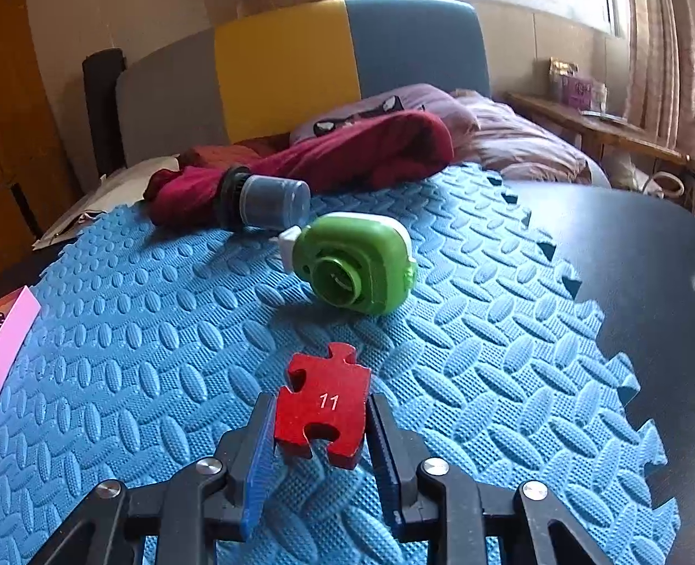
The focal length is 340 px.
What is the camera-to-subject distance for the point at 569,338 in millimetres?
164

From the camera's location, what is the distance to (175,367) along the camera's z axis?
0.563ft

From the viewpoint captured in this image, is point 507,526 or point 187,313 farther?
point 187,313

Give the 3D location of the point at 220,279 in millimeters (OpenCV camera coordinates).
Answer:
(-92, -3, 235)

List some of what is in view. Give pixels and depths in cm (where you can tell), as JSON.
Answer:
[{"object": "maroon cloth", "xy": [328, 159], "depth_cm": 29.6}, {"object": "dark table", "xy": [658, 257]}, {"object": "blue foam mat", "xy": [163, 368], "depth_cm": 17.1}, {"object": "grey capped jar", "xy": [268, 202], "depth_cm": 24.9}]

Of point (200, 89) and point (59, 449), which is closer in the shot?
point (59, 449)

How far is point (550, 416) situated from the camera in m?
0.129

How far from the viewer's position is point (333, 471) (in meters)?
0.122

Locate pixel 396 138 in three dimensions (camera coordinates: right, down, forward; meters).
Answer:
(0.046, -0.131, 0.287)

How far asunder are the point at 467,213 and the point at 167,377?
0.869 feet

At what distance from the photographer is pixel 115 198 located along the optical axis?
538 mm

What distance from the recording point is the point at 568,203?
0.343m

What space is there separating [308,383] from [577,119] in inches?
40.31

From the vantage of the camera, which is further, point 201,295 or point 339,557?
point 201,295

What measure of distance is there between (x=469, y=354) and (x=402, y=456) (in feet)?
0.319

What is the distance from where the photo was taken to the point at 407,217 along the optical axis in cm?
28.2

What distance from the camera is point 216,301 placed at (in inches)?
8.47

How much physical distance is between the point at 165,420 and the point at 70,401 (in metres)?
0.085
